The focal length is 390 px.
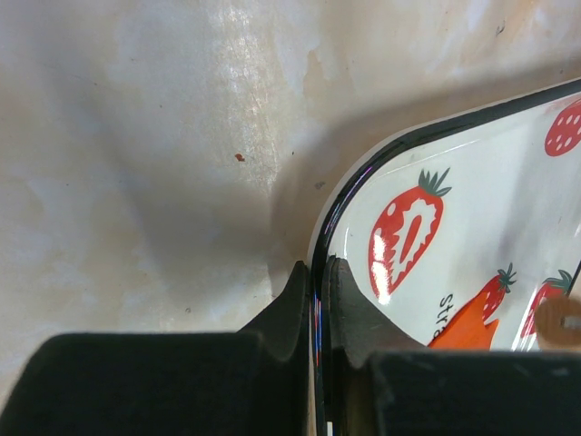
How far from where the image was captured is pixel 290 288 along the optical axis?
4.55 inches

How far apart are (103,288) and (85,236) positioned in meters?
0.018

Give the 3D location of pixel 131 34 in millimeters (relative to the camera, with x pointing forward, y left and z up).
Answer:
(94, 37, 43)

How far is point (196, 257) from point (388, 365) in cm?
10.4

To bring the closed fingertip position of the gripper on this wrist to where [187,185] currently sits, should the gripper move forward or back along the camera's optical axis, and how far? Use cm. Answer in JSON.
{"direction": "back", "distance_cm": 3.0}

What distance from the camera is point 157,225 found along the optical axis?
0.119 metres

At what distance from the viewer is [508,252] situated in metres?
0.250

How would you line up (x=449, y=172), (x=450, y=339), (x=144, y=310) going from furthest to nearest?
1. (x=450, y=339)
2. (x=449, y=172)
3. (x=144, y=310)

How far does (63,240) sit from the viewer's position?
4.24 inches

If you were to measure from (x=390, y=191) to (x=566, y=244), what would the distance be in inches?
9.02

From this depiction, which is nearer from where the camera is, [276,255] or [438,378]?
[438,378]

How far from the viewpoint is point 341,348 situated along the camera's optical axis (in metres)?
0.073

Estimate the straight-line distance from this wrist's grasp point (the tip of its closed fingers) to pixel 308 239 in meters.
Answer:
0.013

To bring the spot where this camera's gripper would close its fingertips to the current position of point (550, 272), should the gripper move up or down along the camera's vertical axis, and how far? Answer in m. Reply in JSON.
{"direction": "down", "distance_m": 0.026}

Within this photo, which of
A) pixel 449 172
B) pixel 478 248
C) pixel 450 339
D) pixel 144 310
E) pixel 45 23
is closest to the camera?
pixel 45 23

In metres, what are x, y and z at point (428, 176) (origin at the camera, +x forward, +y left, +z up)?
(0.168, -0.061, 0.018)

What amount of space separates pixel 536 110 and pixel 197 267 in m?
0.178

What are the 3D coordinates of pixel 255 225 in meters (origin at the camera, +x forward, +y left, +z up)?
(0.138, 0.012, -0.003)

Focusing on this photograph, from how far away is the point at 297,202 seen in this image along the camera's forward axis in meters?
0.142

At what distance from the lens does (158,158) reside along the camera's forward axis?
0.110 metres

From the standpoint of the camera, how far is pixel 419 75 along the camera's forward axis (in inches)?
5.67

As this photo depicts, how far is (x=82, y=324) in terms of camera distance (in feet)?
0.400

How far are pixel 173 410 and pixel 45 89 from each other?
86 millimetres

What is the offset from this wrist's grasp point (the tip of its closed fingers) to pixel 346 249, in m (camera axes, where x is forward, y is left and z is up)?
(0.014, -0.011, 0.006)

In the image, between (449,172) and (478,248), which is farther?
(478,248)

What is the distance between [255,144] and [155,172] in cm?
3.0

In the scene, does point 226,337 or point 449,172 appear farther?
point 449,172
